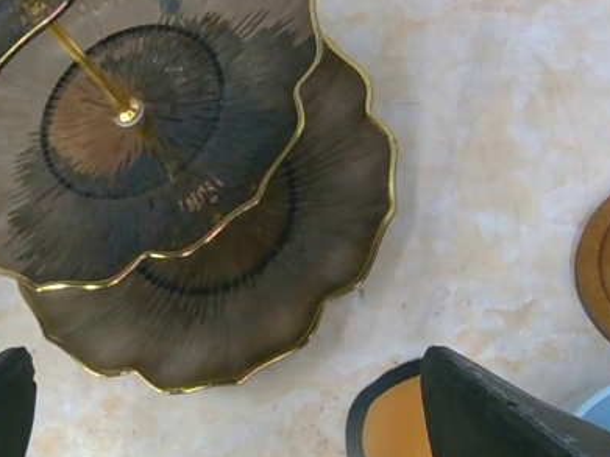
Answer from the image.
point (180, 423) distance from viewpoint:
39.4 cm.
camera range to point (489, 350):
37.5 cm.
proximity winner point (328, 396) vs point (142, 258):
Point (142, 258).
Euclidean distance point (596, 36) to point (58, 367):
39.6 cm.
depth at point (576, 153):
40.7 cm.
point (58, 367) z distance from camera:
42.5 cm.
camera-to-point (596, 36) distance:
43.3 cm.
